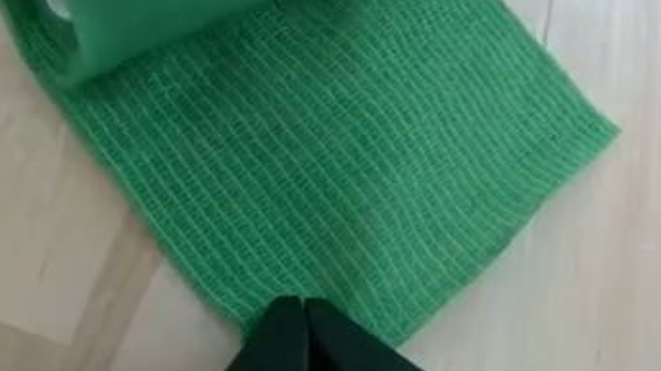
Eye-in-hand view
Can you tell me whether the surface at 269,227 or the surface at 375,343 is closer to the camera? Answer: The closer one is the surface at 375,343.
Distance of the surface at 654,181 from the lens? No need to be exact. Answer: Depth: 14cm.
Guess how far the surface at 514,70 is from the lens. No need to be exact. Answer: Around 14cm.
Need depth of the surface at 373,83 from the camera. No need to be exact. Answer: The camera is 13cm from the surface at 373,83.
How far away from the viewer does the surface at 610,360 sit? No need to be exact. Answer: The camera is 13cm from the surface at 610,360.
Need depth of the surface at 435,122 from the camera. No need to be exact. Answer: It's about 13cm away.
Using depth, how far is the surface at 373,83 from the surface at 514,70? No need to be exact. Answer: Around 3cm, point to point.
